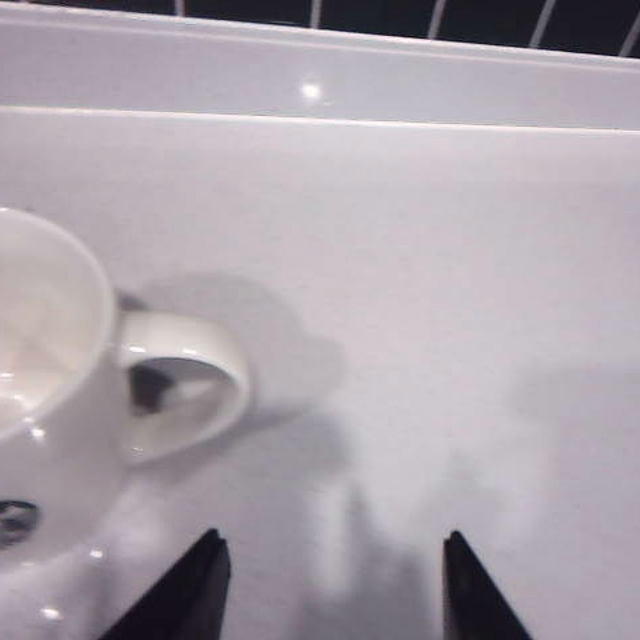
Q: Determine the axial distance between the fingertips and the mug at <55, 432>. (in meters) Just the number.
A: 0.051
Q: teleop check: sideways distance from claw to the white handle at <152, 336>? (in meters) Just the number. Use signs: + is right.
A: -0.066
Q: how far is the white handle at <152, 336> in front of gripper along the direction its pointing
(in meters) Just the number.
A: 0.089
Q: Which side of the fingers is the mug at <55, 432> on, and how far over? (in meters) Just the number. Positive means right.
A: -0.077
